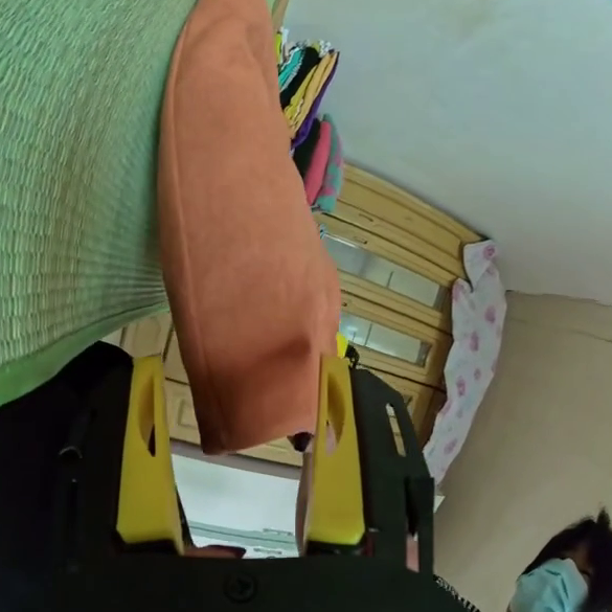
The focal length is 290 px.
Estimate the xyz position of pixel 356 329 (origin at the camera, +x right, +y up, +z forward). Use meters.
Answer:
(0.383, -0.165, 2.262)

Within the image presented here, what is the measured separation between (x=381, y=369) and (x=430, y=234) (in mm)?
1214

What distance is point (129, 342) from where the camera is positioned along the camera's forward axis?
1.733 meters

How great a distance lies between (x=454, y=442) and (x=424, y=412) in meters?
0.449

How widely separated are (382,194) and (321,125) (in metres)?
0.900

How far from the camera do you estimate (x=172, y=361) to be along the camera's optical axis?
1763mm

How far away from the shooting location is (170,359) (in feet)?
5.735

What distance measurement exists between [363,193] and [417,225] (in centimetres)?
54.8

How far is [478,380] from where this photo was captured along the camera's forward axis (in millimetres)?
2652

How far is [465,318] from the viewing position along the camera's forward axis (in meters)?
2.593

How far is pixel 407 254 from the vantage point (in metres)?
2.388

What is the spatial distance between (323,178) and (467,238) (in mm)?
1721

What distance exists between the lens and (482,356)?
2696 mm

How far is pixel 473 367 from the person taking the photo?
2616 mm

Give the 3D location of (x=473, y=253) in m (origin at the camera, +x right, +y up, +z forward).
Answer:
(1.591, 0.542, 2.644)

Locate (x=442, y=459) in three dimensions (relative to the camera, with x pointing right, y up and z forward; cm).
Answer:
(135.7, -135.5, 244.3)

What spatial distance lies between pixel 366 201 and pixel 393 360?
126.0 cm

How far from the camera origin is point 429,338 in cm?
253.3
